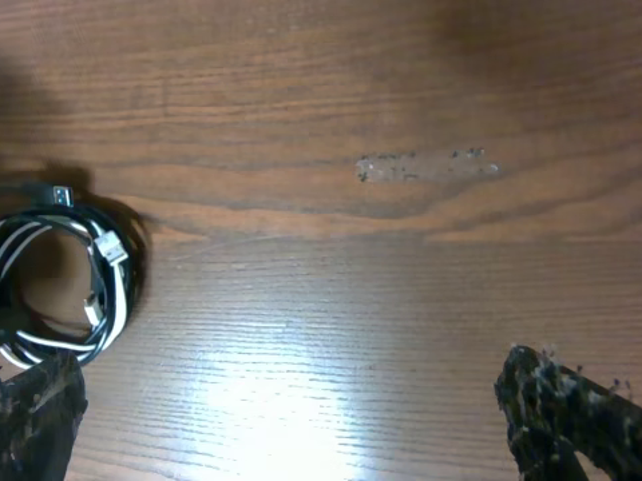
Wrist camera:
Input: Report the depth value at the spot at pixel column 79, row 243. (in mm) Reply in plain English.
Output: The distance between the lens and the spot at pixel column 79, row 243 is 299 millimetres.
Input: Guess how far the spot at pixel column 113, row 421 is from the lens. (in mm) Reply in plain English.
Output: From the viewpoint of this photo, the spot at pixel column 113, row 421 is 306 millimetres away.
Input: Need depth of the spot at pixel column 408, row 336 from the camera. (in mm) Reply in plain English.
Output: By my estimate, the spot at pixel column 408, row 336 is 276 millimetres from the camera.
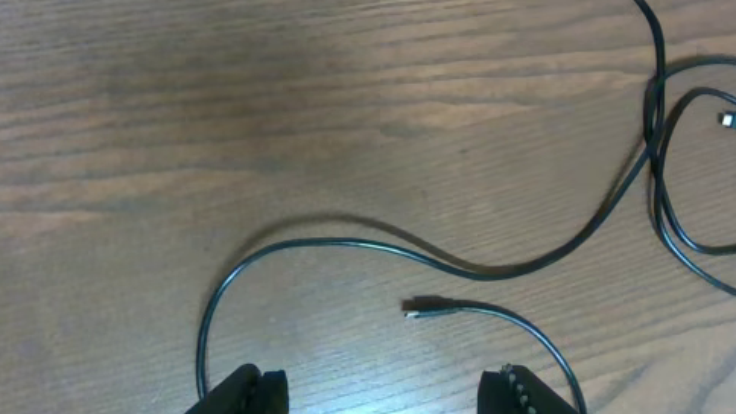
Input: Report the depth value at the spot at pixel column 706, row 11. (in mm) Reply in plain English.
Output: The distance between the lens and the spot at pixel column 706, row 11 is 358 millimetres.
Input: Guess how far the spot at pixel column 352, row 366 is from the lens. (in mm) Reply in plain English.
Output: From the viewpoint of this photo, the spot at pixel column 352, row 366 is 282 millimetres away.
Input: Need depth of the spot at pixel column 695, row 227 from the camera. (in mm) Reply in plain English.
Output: By my estimate, the spot at pixel column 695, row 227 is 327 millimetres from the camera.
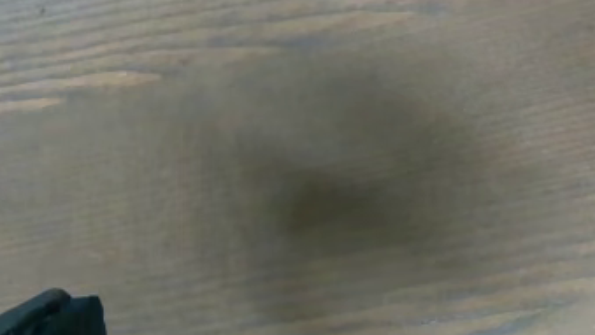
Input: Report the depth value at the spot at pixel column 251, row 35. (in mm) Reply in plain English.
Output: The distance between the lens and the spot at pixel column 251, row 35 is 353 millimetres.
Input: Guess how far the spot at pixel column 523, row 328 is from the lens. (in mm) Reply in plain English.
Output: From the viewpoint of this photo, the spot at pixel column 523, row 328 is 265 millimetres away.
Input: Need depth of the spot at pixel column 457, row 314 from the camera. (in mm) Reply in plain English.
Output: By my estimate, the spot at pixel column 457, row 314 is 273 millimetres from the camera.
